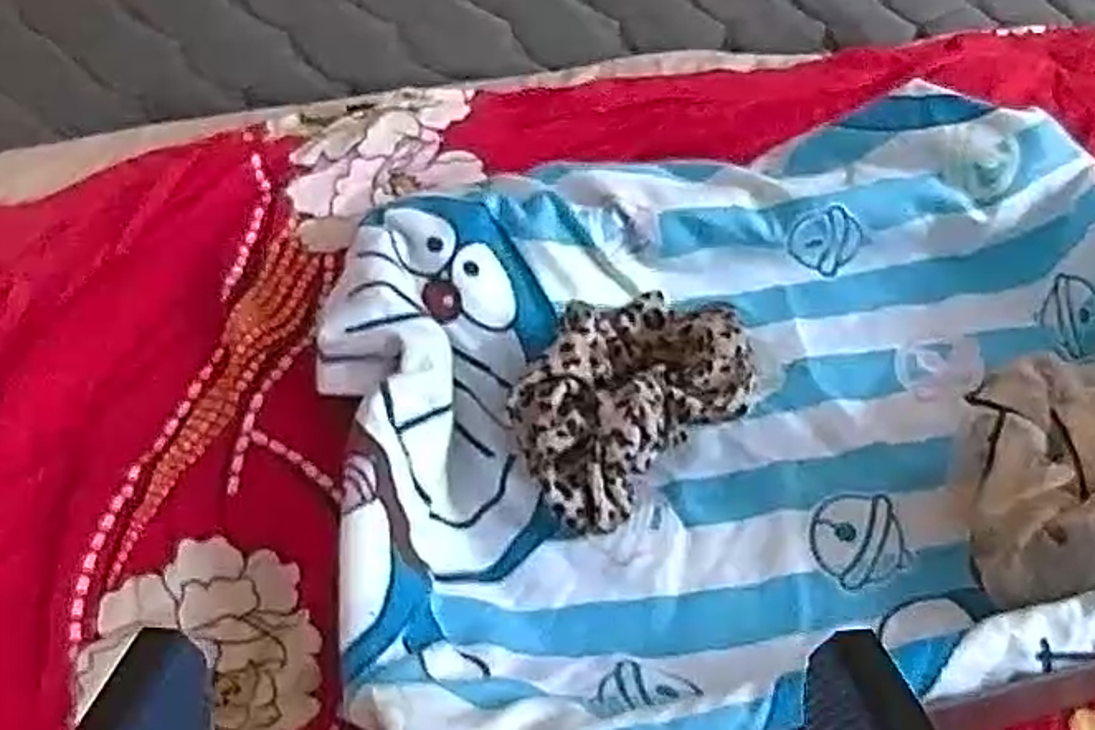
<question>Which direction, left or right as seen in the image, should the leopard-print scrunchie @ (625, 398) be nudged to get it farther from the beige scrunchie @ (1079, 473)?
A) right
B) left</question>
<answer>B) left</answer>
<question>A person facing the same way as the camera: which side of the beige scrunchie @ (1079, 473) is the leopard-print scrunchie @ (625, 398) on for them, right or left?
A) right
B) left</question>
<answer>B) left</answer>
